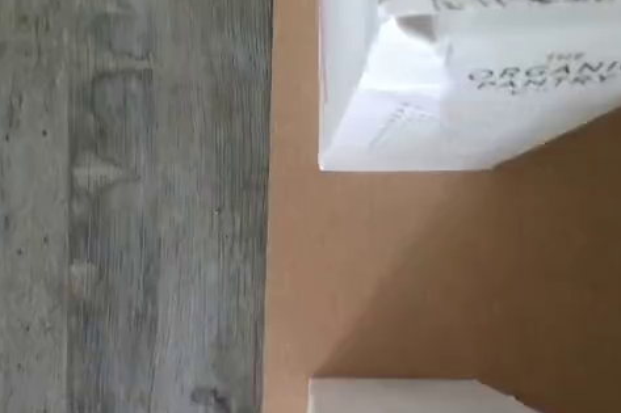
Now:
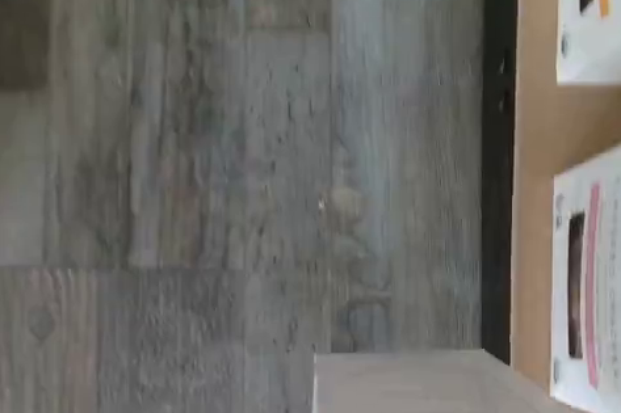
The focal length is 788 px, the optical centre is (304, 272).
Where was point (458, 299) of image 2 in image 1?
[245, 74]
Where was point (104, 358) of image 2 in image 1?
out of view
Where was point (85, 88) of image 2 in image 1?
out of view
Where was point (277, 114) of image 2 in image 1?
out of view
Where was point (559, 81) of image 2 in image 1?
out of view
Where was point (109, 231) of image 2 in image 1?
out of view
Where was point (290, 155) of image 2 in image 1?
out of view
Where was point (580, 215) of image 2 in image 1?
out of view
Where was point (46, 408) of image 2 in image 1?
out of view
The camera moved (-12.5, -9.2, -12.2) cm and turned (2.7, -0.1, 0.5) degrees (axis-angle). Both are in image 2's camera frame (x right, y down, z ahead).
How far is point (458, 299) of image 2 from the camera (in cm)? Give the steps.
Match in image 1: (245, 74)
Lens distortion: small
With the camera's turn undone = (245, 74) rotated by (-2.7, 0.1, -0.5) degrees = (245, 114)
Disparity in x = 245 - 458 = -213 px
Pixels from centre = 245 - 304 = -59 px
Depth = (focal length * move right - pixels from centre * move ahead) / disparity = (788 * (-12.5) - (-59) * (-12.2)) / (-213) = (-9850 - 719.8) / (-213) = -10569.8 / (-213) = 49.6 cm
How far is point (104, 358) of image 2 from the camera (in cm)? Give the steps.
Match in image 1: out of view, so can't triangulate
Depth ≈ 48.2 cm
